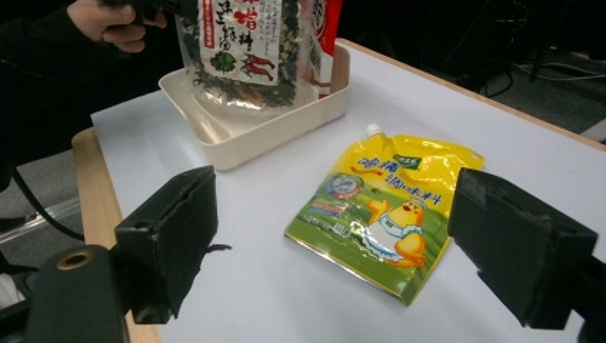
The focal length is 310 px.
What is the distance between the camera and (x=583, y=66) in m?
1.64

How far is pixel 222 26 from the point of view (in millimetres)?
360

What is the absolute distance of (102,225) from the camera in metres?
0.37

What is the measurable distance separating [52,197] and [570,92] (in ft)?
8.13

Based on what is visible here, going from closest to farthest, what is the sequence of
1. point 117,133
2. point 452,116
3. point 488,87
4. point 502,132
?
1. point 502,132
2. point 452,116
3. point 117,133
4. point 488,87

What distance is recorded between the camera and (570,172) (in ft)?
1.12

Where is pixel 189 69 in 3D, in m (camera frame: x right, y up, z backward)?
(-0.148, 0.133, -0.405)

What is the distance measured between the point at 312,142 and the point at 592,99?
1.75 metres

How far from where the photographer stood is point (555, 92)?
1.54 meters

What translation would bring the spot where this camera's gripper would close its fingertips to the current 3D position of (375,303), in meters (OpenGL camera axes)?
(0.052, -0.104, -0.146)

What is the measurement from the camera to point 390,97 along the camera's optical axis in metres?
0.49

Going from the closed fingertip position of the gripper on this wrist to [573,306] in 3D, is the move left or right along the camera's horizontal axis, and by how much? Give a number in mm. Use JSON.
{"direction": "right", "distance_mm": 45}

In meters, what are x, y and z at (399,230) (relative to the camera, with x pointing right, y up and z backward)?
(0.089, -0.055, -0.284)

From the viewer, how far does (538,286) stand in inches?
2.43

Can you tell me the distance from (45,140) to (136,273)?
154.8cm

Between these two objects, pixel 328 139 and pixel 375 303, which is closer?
pixel 375 303

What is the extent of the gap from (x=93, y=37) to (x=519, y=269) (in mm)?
473

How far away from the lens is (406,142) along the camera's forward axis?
0.39 meters

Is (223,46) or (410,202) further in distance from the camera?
(223,46)

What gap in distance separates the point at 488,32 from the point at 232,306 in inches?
62.77

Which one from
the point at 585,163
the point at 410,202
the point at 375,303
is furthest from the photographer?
the point at 585,163

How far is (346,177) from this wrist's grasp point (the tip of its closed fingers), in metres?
0.23

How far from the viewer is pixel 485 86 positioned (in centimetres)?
163.8

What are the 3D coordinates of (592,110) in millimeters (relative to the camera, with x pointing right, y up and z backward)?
(1321, 275, -1407)

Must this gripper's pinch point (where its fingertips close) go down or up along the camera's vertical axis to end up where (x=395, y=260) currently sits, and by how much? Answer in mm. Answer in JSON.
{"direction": "down", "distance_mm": 70}

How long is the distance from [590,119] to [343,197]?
1.64m

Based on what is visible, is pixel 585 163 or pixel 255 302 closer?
pixel 255 302
